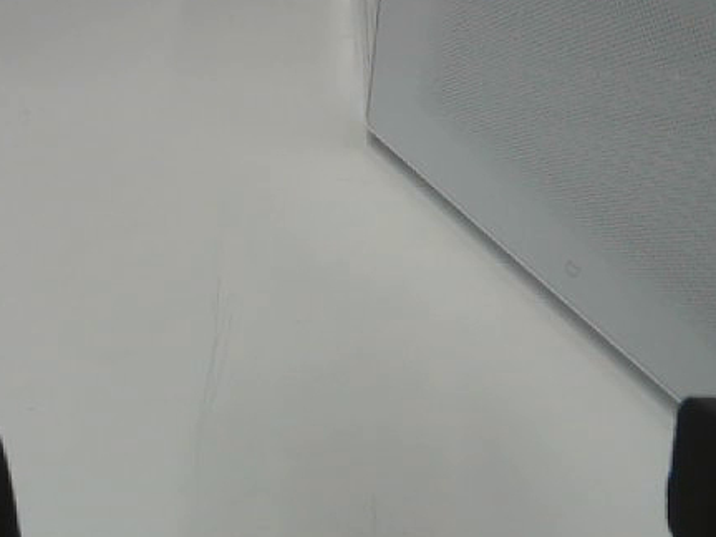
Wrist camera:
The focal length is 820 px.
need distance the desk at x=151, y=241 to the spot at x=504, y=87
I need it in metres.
0.22 m.
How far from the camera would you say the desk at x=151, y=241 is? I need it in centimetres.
48 cm.
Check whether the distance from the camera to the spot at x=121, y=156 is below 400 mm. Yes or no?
No.
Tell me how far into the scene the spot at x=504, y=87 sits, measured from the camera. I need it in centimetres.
42 cm.
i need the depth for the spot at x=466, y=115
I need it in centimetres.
45 cm.
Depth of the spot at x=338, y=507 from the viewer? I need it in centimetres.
37 cm.
